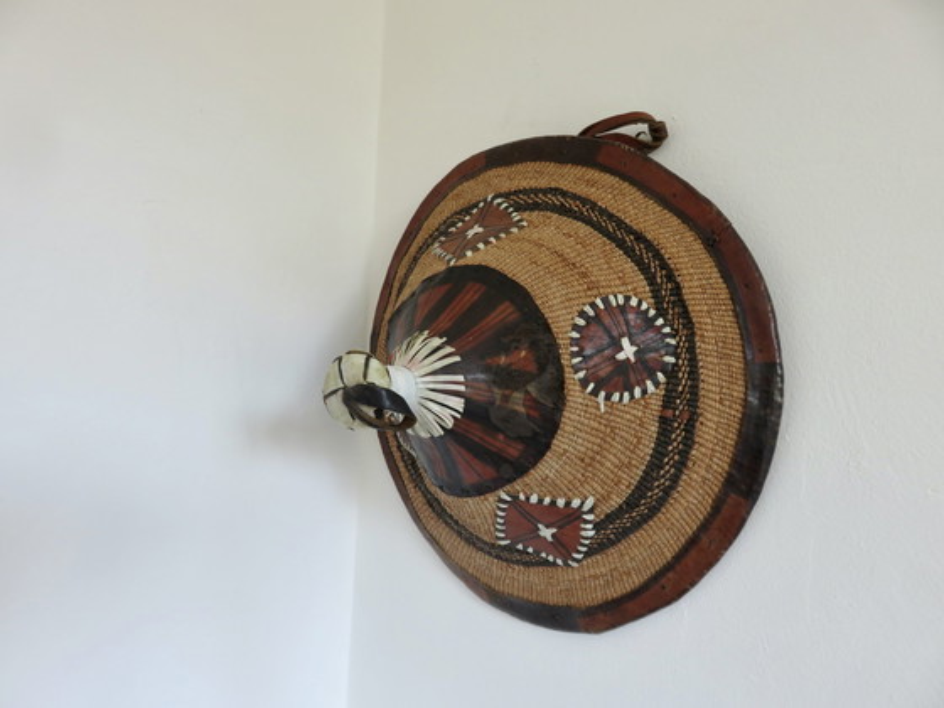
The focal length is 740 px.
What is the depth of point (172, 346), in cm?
84.6
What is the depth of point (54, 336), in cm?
76.5
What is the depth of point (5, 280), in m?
0.738
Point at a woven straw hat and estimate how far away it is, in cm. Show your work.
Position in the image: (573, 376)
Endpoints: (553, 139), (594, 629)
Size in pixels = sqrt((594 - 553)^2 + (629 - 139)^2) = 492 px
Physical size ≈ 44.7 cm
Distance from the camera = focal length * physical size / size in pixels = 740 * 44.7 / 492 = 67.2 cm
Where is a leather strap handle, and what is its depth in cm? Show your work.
Position in the image: (629, 140)
Endpoints: (577, 134), (668, 134)
Size in pixels = 668 - 577 = 91 px
Physical size ≈ 8.6 cm
Distance from the camera = focal length * physical size / size in pixels = 740 * 8.6 / 91 = 69.9 cm
